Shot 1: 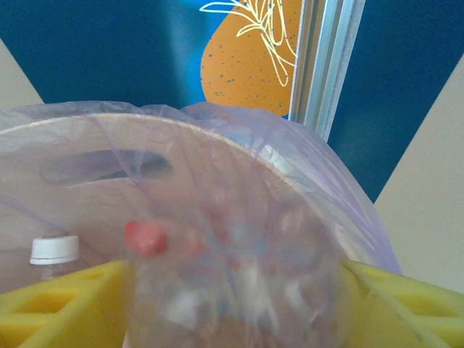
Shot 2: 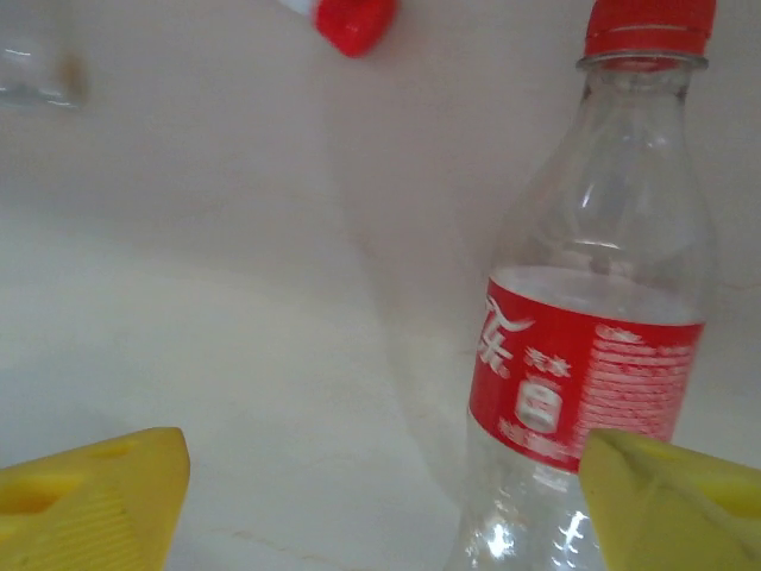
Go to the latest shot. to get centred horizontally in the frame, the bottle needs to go left.
